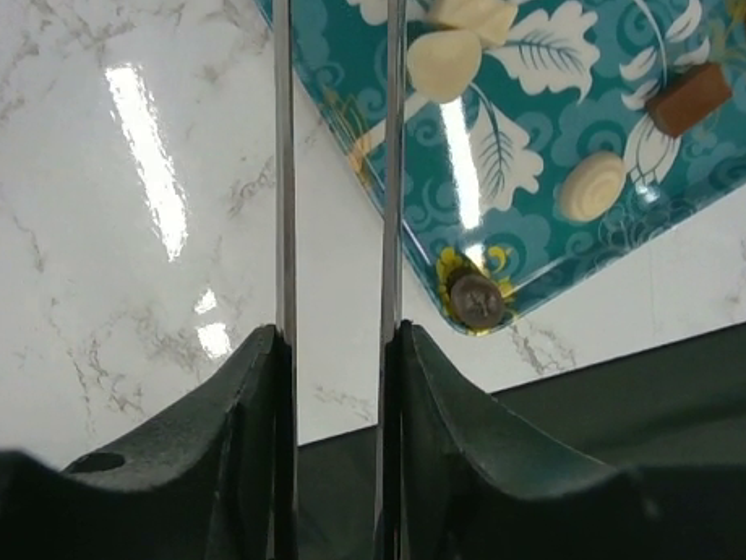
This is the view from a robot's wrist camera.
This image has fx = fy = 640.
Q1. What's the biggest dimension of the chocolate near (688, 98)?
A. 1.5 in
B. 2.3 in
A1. A.

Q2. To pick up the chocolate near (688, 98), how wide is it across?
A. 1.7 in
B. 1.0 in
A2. B.

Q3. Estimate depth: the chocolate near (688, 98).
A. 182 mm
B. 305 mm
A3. B.

